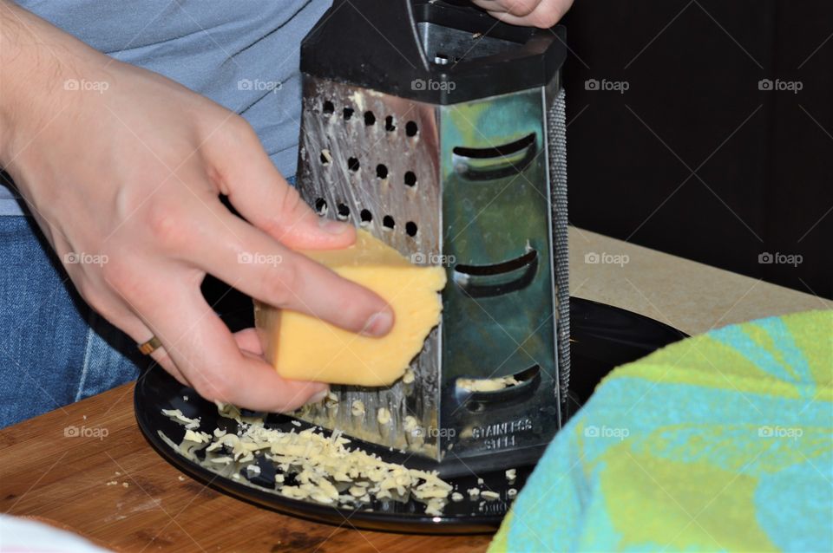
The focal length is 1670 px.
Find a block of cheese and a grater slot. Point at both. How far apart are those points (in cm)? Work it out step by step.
Block of cheese: pixel (347, 348), depth ≈ 75.0 cm
Grater slot: pixel (495, 159), depth ≈ 76.3 cm
Offset in the image plane ≈ 10.9 cm
Depth offset = 76.3 - 75.0 = 1.3 cm
Total distance = sqrt(offset in the image plane^2 + depth offset^2) = sqrt(10.9^2 + 1.3^2) = 11.0 cm
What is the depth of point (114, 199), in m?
0.720
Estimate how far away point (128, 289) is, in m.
0.730
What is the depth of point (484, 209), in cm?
76.5
